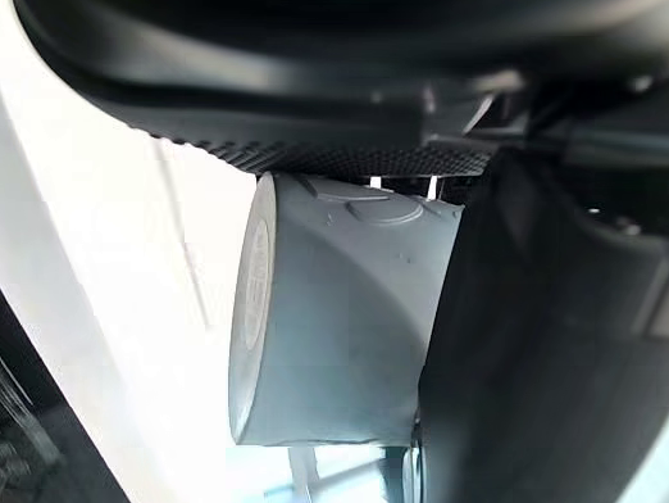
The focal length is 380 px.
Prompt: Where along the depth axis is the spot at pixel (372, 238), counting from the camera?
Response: 9.1 centimeters.

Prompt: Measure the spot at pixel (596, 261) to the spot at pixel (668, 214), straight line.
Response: 1.1 centimeters.

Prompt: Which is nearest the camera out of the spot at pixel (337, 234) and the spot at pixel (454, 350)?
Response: The spot at pixel (454, 350).

